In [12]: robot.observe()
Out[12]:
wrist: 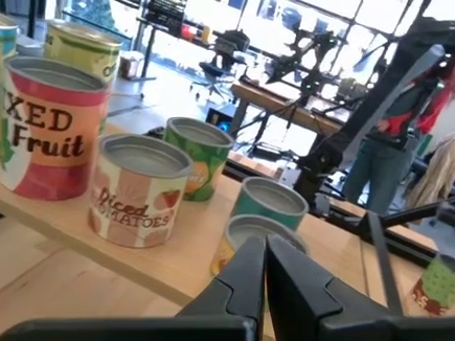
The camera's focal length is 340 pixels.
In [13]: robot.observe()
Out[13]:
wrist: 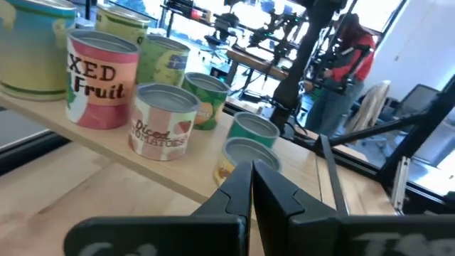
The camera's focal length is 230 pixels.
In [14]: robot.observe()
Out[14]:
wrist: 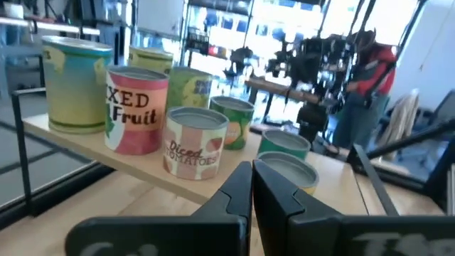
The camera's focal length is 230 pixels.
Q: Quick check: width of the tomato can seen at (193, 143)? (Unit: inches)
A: 2.4 inches
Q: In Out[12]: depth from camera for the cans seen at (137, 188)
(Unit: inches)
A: 8.3 inches
